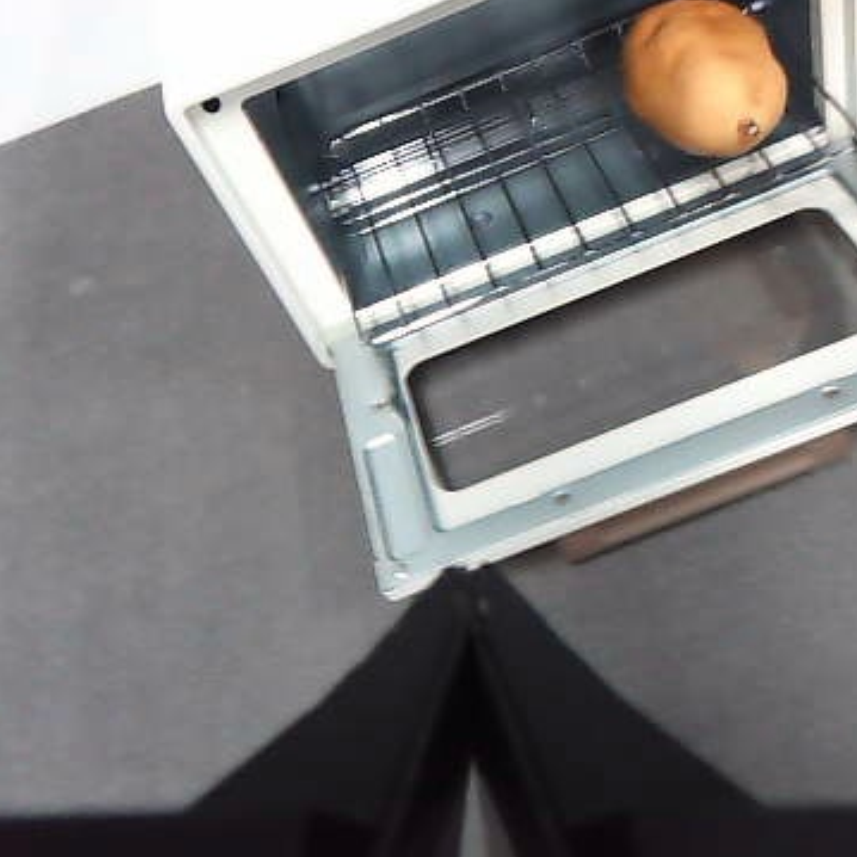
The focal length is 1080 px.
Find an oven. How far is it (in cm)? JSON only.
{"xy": [576, 318], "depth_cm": 58.3}
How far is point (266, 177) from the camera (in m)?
0.48
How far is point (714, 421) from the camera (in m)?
0.46
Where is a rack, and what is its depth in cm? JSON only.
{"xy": [481, 189], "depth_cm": 61.1}
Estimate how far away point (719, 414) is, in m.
0.46
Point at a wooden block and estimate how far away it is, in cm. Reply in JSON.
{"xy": [612, 533], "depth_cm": 48.2}
